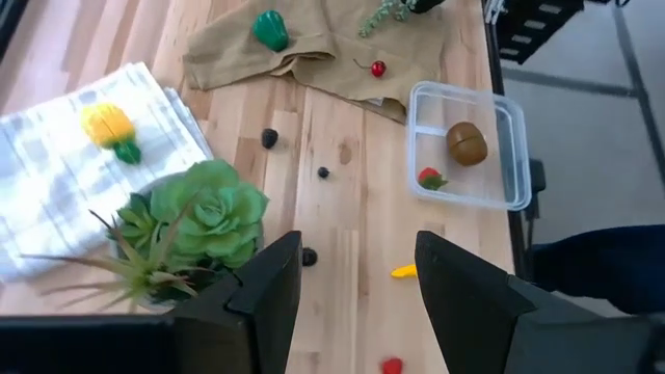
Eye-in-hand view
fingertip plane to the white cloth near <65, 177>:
0.28 metres
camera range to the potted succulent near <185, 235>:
0.27 metres
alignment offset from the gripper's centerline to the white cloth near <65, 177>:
Left 0.33 metres and down 0.06 metres
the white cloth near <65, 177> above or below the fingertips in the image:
Above
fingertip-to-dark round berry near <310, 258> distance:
0.32 metres
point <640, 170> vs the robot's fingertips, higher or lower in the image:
Higher
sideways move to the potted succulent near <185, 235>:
Left 0.13 metres
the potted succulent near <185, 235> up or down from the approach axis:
Down
